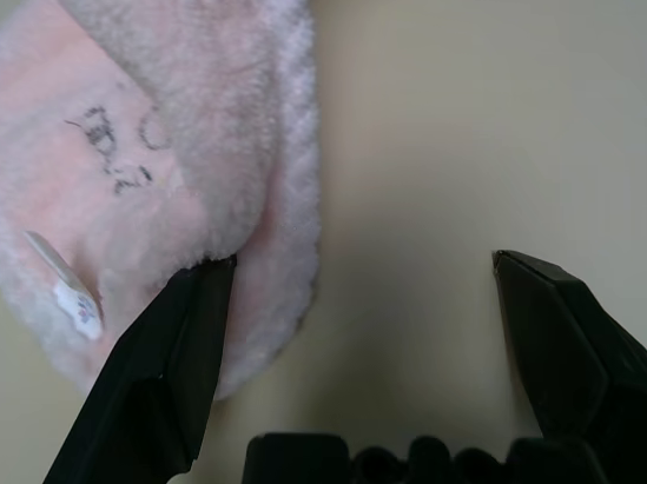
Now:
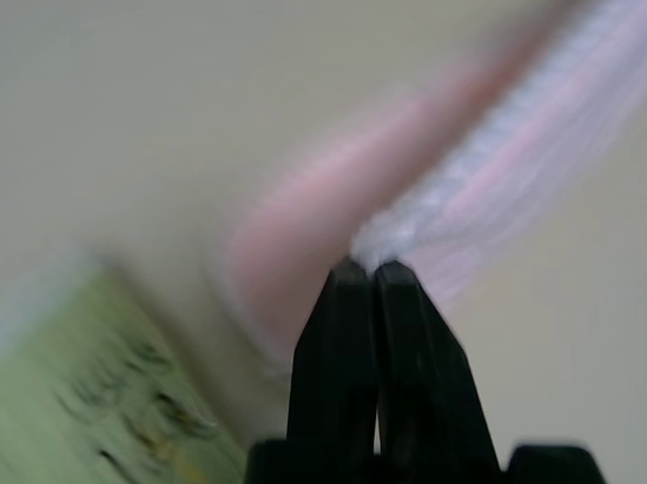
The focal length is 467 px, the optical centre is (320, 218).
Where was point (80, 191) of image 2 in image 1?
out of view
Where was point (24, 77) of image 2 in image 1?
out of view
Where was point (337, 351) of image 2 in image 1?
on the gripper
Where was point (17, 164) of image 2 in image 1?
out of view
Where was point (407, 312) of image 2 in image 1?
on the gripper
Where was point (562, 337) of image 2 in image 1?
out of view
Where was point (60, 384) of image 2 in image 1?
out of view
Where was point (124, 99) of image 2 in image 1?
out of view
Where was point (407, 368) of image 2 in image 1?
on the gripper
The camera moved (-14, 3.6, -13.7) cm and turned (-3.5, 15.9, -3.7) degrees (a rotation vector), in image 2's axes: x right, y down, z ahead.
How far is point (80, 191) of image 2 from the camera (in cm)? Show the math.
Same point in image 1: out of view, so can't triangulate
Estimated depth: about 25.0 cm
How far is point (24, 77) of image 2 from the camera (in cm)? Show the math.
Same point in image 1: out of view, so can't triangulate
Estimated depth: about 27.2 cm
